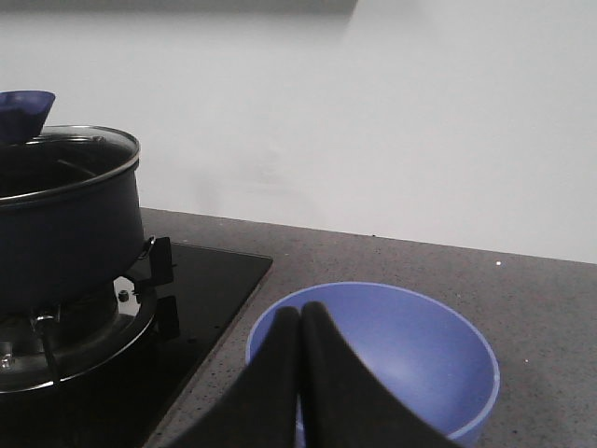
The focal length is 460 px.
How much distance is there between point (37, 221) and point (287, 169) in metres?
0.33

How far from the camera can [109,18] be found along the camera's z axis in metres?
0.58

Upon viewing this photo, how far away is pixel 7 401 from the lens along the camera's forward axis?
32.3cm

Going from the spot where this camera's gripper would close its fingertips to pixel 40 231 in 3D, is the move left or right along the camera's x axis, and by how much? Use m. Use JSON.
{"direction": "left", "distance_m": 0.173}

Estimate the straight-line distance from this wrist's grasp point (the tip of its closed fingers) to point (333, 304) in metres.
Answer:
0.23

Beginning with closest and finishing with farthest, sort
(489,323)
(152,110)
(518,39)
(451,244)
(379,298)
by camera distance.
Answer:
1. (379,298)
2. (489,323)
3. (518,39)
4. (451,244)
5. (152,110)

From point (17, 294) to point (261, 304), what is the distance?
20.9cm

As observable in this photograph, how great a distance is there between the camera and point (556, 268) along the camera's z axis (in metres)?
0.52

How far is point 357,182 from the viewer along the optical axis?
22.41 inches

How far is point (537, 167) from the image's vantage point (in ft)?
1.65

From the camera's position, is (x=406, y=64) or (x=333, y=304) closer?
(x=333, y=304)

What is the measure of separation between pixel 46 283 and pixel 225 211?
335mm

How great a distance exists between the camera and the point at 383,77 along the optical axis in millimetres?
513

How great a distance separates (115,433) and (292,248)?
0.30 m

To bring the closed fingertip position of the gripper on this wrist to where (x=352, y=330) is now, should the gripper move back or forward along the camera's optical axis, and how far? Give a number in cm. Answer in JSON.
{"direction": "forward", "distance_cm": 23.7}

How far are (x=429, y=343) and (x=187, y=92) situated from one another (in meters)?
0.43

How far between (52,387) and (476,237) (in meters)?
0.46

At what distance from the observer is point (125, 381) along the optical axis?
0.35 metres

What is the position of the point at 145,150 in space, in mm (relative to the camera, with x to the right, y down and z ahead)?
(-219, -88, 638)

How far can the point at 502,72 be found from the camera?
479mm

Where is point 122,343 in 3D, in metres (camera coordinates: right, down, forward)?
(-0.147, 0.105, 0.376)

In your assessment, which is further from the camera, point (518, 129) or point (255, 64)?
point (255, 64)

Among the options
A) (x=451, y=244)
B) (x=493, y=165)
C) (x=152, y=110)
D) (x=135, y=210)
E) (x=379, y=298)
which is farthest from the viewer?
(x=152, y=110)

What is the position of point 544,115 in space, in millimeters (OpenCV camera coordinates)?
(254, -104, 483)

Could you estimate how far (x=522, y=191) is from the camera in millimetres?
519

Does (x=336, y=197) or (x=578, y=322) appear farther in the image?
(x=336, y=197)

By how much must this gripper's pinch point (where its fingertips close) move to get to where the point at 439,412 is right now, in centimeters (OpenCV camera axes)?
(8.6, 9.3, 17.3)
